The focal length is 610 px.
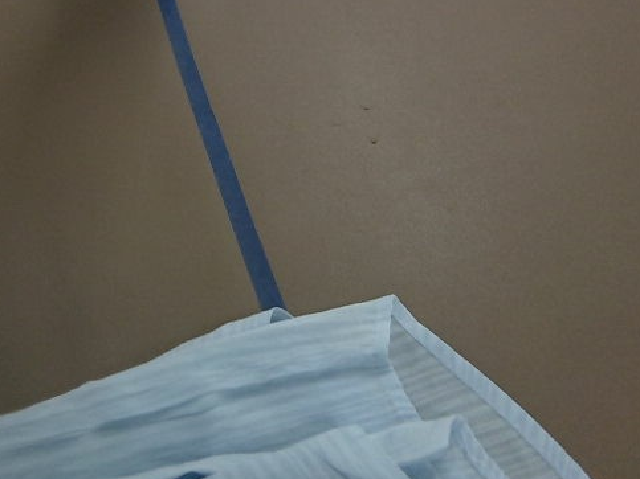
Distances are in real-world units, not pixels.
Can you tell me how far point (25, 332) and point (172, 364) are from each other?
71mm

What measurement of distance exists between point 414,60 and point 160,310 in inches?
7.21

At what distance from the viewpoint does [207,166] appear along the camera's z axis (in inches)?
11.87

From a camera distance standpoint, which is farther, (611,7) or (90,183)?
(611,7)

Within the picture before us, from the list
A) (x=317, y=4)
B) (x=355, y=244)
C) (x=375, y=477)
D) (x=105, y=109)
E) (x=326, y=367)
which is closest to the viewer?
(x=375, y=477)

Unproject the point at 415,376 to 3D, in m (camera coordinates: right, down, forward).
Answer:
(0.037, 0.054, 0.246)

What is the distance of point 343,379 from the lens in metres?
0.25

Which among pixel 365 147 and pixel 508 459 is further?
pixel 365 147

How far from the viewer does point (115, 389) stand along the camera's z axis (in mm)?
250

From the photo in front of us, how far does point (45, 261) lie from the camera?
0.28 m

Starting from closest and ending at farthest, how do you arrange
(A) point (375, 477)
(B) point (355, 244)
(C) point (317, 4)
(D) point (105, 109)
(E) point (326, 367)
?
(A) point (375, 477) → (E) point (326, 367) → (B) point (355, 244) → (D) point (105, 109) → (C) point (317, 4)

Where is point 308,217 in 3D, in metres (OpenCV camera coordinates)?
(-0.006, -0.010, 0.285)

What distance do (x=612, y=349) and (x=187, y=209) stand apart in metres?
0.19

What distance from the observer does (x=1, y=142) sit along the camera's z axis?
31.7 cm

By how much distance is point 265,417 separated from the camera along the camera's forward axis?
242mm

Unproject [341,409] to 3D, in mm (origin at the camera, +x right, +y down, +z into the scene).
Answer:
(8, 66, 241)

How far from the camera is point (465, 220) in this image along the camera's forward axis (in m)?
0.28

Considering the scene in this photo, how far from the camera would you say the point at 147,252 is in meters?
0.28

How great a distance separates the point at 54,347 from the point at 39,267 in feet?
0.14

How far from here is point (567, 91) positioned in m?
0.31

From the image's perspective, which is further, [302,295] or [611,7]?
[611,7]

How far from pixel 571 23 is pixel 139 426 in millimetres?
293

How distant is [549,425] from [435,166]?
123 millimetres
